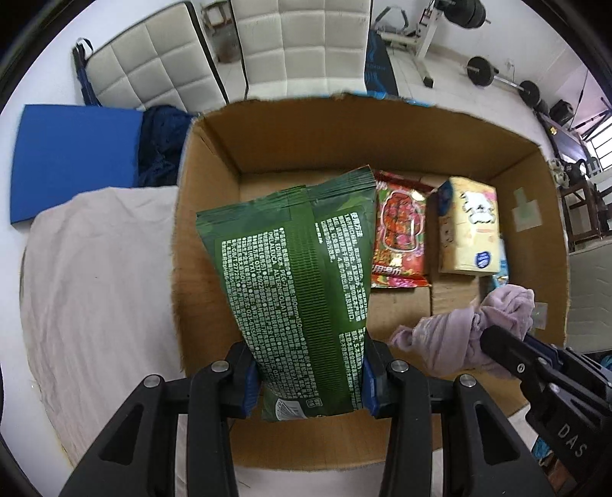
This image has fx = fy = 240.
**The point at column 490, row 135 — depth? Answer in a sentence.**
The depth of the point at column 490, row 135 is 143 mm.

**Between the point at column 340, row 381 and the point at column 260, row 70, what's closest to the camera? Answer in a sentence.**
Of the point at column 340, row 381 and the point at column 260, row 70, the lower depth value goes to the point at column 340, row 381.

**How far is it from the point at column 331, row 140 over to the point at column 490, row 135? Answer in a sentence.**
The estimated distance from the point at column 490, row 135 to the point at column 331, row 140 is 152 mm.

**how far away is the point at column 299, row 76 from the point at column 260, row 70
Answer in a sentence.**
Between the point at column 260, row 70 and the point at column 299, row 76, the distance is 131 mm.

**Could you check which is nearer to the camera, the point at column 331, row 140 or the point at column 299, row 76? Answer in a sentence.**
In this photo, of the point at column 331, row 140 and the point at column 299, row 76, the one closer to the camera is the point at column 331, row 140.

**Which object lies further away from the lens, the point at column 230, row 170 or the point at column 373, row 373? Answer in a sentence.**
Of the point at column 230, row 170 and the point at column 373, row 373, the one sitting further away is the point at column 230, row 170.

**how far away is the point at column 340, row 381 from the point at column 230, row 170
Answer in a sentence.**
Measured point to point, the point at column 230, row 170 and the point at column 340, row 381 are 196 mm apart.

